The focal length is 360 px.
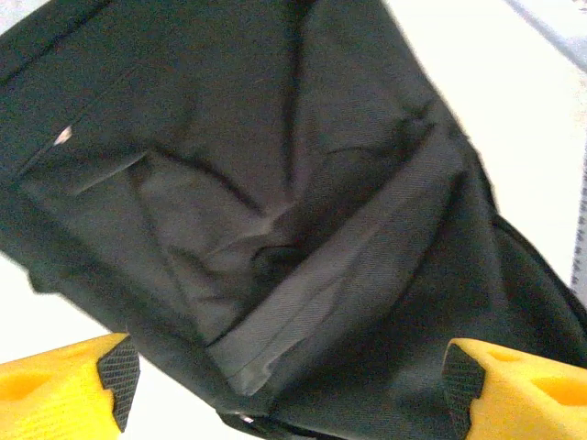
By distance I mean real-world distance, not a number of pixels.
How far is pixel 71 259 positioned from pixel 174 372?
8.7 cm

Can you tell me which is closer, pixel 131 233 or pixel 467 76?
pixel 131 233

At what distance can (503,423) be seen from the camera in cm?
7.0

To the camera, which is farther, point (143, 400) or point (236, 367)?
point (143, 400)

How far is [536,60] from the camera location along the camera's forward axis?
572mm

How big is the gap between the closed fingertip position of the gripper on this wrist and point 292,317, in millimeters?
138

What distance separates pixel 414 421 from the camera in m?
0.219

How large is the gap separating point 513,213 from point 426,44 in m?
0.282

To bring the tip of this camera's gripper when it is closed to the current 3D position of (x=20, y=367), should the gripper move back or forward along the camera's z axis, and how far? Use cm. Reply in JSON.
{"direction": "back", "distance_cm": 2.1}

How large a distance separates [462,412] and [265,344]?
15.2 cm

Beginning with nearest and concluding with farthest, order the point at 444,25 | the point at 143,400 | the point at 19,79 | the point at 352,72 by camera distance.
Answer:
1. the point at 19,79
2. the point at 352,72
3. the point at 143,400
4. the point at 444,25

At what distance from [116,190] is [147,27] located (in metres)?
0.097

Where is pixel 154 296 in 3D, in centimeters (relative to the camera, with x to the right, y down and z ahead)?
(-7.7, 4.3, 20.8)

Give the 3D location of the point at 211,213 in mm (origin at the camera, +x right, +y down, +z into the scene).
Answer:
(-44, -6, 209)

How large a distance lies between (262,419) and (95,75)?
233 millimetres

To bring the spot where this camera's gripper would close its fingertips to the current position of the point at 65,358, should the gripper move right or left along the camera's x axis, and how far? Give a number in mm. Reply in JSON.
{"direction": "left", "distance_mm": 48}

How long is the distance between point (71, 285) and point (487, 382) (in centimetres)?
20.0

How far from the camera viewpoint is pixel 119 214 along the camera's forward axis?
0.656ft

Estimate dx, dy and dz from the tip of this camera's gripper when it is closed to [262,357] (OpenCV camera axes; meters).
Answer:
(-0.016, 0.050, 0.131)

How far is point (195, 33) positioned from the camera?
21.6 centimetres

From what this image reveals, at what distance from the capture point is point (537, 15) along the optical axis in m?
0.579

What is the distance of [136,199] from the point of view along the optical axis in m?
0.201

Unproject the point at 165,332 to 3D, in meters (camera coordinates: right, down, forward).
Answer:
(-0.072, 0.064, 0.211)

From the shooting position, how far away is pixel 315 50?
0.248 m

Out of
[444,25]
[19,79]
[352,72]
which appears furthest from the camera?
[444,25]

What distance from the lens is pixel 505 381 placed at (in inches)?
2.72
